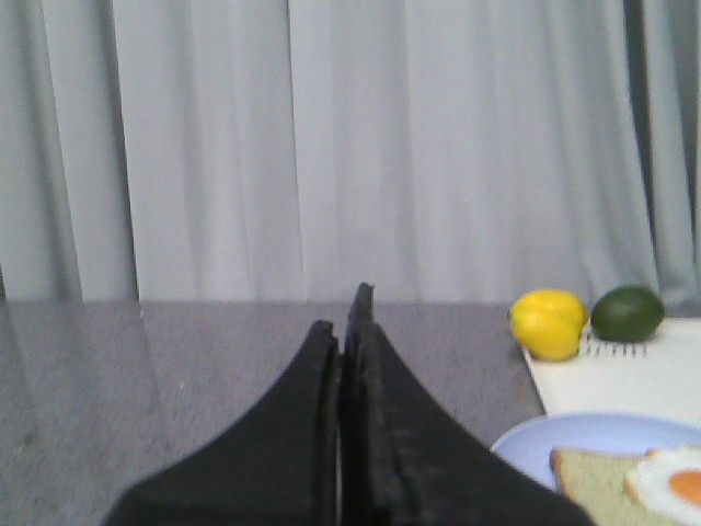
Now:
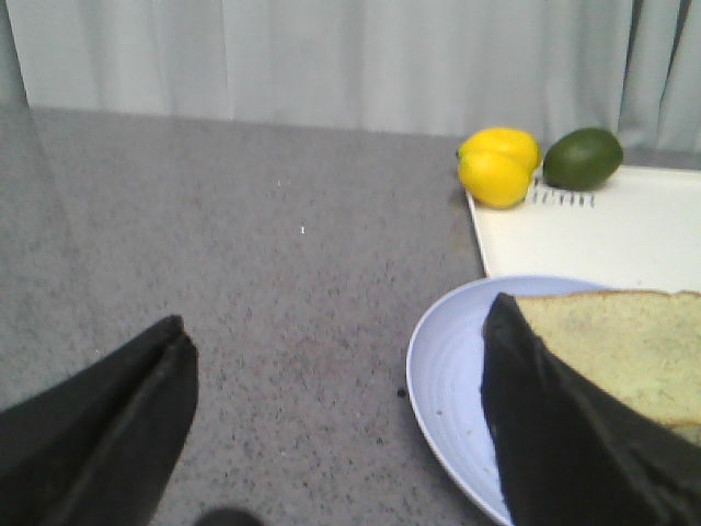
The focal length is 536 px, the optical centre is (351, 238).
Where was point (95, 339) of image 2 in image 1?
hidden
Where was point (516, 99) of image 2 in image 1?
[557, 266]
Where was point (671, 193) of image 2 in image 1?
out of view
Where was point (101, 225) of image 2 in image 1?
[203, 391]
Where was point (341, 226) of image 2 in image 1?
hidden
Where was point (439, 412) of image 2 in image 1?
out of view
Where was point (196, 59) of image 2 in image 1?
[278, 253]
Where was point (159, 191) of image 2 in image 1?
[249, 361]
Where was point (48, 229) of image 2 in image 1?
[160, 396]
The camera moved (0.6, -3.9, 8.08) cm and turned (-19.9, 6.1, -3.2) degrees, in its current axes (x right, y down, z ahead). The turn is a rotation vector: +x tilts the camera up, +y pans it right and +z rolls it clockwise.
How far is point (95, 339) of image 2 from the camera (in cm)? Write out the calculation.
Match in image 1: hidden, so can't triangulate
Depth by eye: about 38.3 cm
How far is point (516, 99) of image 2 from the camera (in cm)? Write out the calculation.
Match in image 1: (557, 266)
Lens distortion: small
With the camera's turn undone = (557, 266) rotated by (19.9, -6.1, 3.2) degrees = (503, 88)
Disparity in x = 503 - 516 = -13 px
Pixels from centre = 503 - 351 = 152 px
Depth = (focal length * move right - pixels from centre * move ahead) / disparity = (536 * 0.6 - 152 * 8.08) / (-13) = (321.6 - 1228.16) / (-13) = -906.56 / (-13) = 69.7 cm
